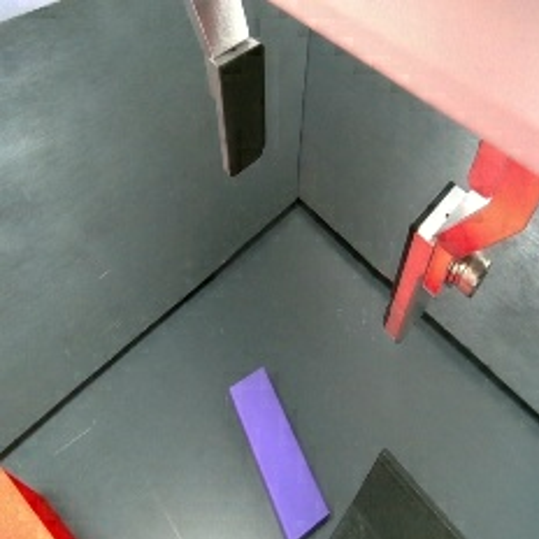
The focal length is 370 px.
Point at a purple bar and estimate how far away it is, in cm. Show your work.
Position in the image: (298, 502)
Endpoints: (259, 463), (298, 448)
Size in pixels = sqrt((298 - 259)^2 + (463 - 448)^2) = 42 px
Physical size: about 3.0 cm
Distance = focal length * physical size / size in pixels = 370 * 3.0 / 42 = 26.4 cm
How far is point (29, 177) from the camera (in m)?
0.280
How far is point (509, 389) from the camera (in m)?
0.317
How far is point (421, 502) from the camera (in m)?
0.239
